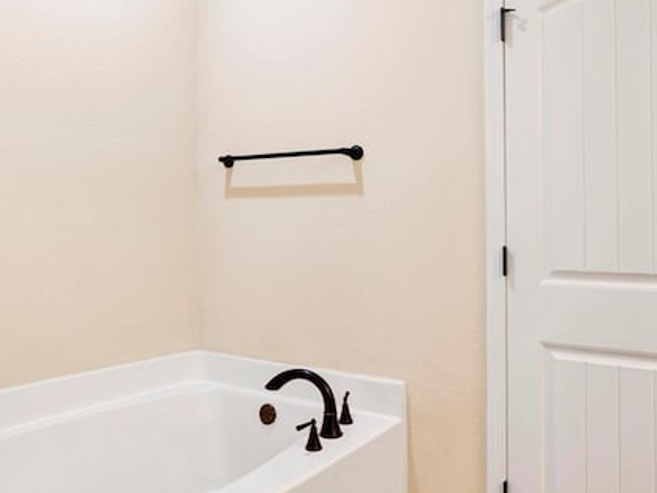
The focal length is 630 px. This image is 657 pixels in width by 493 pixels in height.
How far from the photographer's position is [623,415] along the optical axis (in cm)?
190

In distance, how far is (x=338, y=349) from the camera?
7.85ft

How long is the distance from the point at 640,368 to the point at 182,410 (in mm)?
1603

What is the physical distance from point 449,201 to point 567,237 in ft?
1.28

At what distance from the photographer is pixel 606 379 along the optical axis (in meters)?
1.92

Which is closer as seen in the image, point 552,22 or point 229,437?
point 552,22

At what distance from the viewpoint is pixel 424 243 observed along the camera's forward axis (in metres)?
2.22

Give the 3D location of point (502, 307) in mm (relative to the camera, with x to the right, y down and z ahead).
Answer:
(555, 195, 2070)

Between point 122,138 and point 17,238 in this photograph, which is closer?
point 17,238

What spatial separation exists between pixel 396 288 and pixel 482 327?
328mm

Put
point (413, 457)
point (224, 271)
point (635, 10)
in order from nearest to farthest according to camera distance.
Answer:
point (635, 10)
point (413, 457)
point (224, 271)

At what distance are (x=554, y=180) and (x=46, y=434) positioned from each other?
5.90 feet

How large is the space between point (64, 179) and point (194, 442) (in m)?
1.12

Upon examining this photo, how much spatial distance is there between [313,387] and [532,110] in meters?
1.23

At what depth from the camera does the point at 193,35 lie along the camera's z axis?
2.72 m

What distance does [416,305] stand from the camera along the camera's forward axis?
88.0 inches

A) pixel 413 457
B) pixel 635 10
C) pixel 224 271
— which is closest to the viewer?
pixel 635 10

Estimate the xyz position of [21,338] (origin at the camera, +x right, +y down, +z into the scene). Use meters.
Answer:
(-1.02, 0.31, 2.03)

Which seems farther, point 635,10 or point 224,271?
point 224,271

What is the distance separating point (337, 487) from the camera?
72.2 inches

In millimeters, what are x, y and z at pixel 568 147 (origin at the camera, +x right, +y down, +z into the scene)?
(720, -297, 1963)

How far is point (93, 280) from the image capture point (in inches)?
89.7

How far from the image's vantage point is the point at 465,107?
7.02 feet
